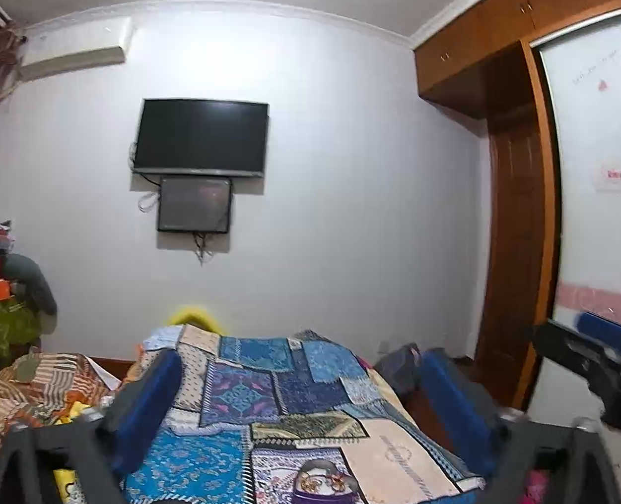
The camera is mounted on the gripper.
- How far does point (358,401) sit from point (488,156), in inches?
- Roughly 84.6 in
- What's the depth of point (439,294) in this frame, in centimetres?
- Roughly 205.0 cm
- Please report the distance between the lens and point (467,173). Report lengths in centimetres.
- Roughly 206.5 cm
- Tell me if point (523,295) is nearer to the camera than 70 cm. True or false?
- False
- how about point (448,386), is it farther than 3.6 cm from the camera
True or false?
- True
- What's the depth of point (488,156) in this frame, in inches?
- Roughly 80.5 in
